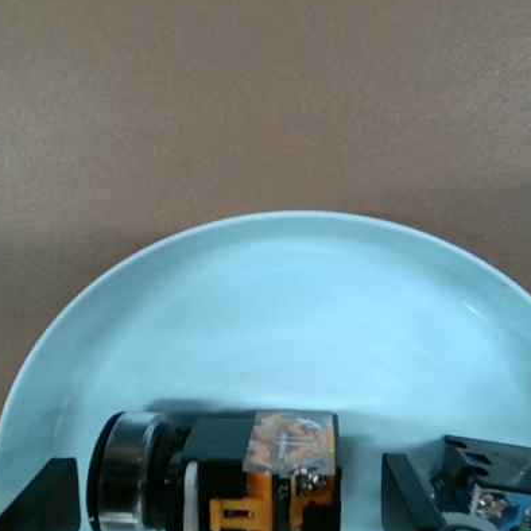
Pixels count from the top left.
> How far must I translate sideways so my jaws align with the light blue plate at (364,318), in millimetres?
Right by 39 mm.
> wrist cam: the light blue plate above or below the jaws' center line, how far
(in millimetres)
Up by 49 mm.
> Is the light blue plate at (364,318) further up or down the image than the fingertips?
Up.
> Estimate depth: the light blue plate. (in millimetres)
154 mm.
